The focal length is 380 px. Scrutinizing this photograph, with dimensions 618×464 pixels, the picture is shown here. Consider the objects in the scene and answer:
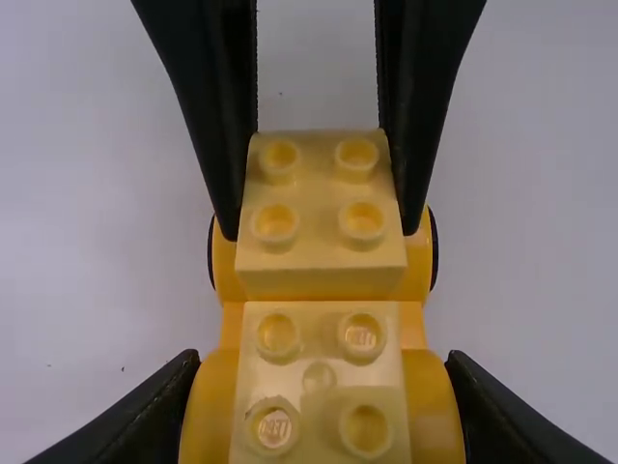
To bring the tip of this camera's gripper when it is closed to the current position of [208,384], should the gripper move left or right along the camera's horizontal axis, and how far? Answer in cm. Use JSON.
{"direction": "left", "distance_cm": 2.3}

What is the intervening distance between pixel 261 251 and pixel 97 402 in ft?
0.248

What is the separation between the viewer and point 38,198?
0.144 m

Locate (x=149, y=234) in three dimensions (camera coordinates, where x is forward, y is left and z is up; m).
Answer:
(0.134, 0.060, 0.000)

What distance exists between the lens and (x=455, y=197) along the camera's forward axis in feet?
0.445

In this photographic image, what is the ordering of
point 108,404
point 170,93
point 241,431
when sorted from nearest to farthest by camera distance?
point 241,431
point 108,404
point 170,93

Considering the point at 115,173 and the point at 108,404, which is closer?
the point at 108,404

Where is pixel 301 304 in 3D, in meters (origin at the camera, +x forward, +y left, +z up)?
(0.078, 0.003, -0.014)

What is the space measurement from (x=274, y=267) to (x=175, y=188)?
86 mm

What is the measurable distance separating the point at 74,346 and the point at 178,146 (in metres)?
0.082

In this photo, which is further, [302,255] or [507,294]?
[507,294]

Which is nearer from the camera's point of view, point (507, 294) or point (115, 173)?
point (507, 294)

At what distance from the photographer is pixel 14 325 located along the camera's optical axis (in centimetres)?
12.0

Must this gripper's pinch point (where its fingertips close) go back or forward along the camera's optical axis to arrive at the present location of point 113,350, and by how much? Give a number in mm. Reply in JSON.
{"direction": "forward", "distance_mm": 19}

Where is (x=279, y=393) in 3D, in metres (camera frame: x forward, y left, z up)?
(0.070, 0.007, -0.029)

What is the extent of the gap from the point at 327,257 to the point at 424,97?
34 mm

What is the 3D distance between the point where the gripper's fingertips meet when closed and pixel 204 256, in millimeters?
58

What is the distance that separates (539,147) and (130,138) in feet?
0.542

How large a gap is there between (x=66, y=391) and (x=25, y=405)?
1.1cm

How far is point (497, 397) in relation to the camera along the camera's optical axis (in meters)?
0.068

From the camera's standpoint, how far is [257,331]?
7.5cm

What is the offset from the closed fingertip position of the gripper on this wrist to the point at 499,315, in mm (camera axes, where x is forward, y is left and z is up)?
(19, -55, 10)

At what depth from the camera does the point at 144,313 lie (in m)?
0.120

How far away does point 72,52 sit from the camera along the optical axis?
0.189 m

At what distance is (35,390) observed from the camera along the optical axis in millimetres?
110

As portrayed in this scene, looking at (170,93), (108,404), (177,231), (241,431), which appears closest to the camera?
(241,431)

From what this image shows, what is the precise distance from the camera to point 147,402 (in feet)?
0.217
